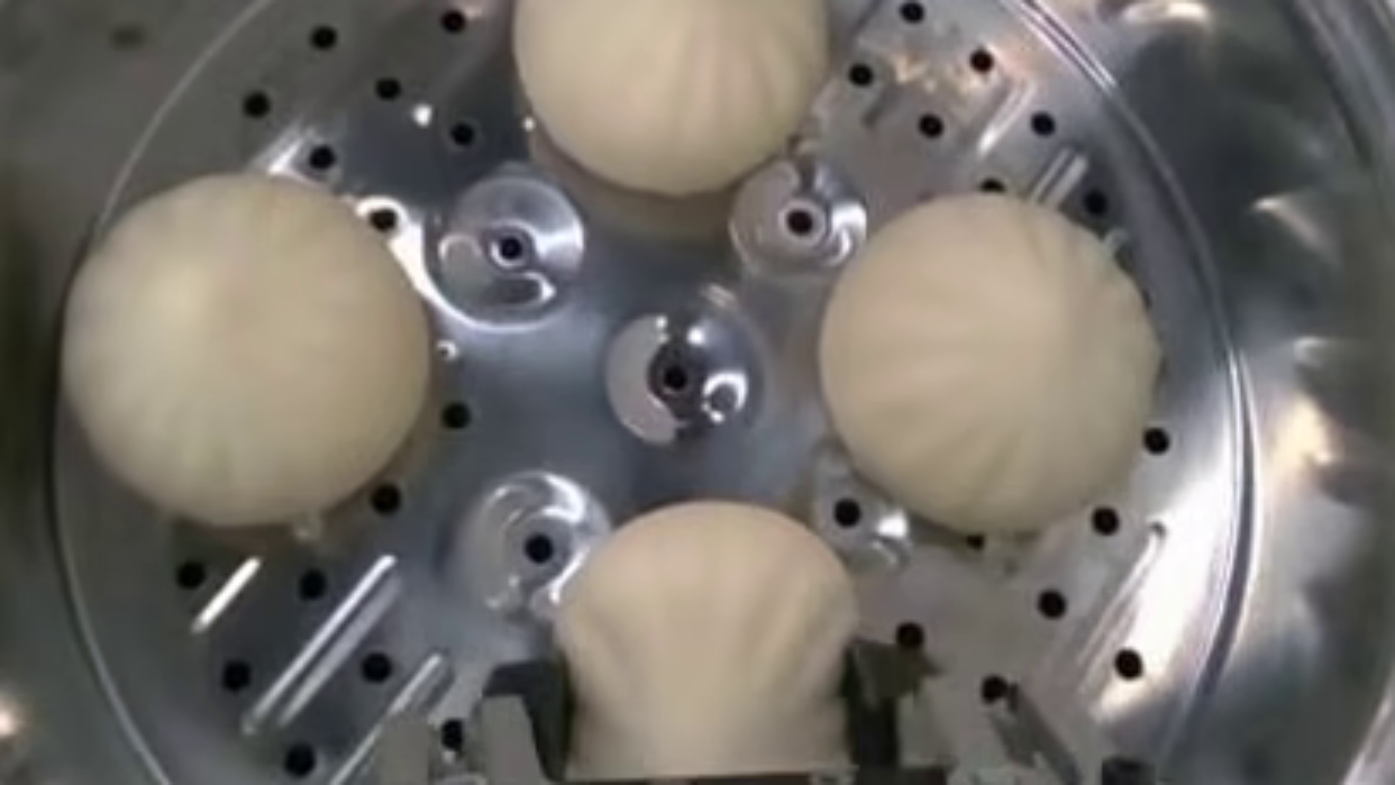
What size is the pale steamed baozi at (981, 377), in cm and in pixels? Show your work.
True size ≈ 7.1 cm
Endpoints: (932, 516), (1043, 205)
Size in pixels = √((1043 − 932)² + (516 − 205)²) = 330 px
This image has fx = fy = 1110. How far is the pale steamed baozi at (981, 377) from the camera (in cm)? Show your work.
Distance = focal length × true size / size in pixels = 1110 × 7.1 / 330 = 23.9 cm
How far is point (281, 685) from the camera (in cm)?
24.3
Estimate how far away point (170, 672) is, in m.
0.238
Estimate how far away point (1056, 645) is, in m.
0.257
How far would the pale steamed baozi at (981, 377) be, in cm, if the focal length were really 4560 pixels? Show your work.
Distance = focal length × true size / size in pixels = 4560 × 7.1 / 330 = 98.1 cm
